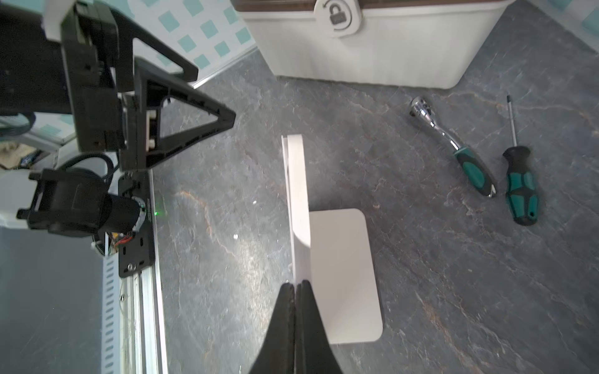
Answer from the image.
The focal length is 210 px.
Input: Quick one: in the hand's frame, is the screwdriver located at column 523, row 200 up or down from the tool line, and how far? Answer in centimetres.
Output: down: 4 centimeters
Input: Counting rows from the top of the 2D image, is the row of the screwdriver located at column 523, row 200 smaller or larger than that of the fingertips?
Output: smaller
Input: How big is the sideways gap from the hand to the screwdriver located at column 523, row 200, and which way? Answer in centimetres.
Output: right: 26 centimeters
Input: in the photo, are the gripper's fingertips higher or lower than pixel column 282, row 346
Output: higher
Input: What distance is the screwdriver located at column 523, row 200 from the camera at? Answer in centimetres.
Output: approximately 24 centimeters
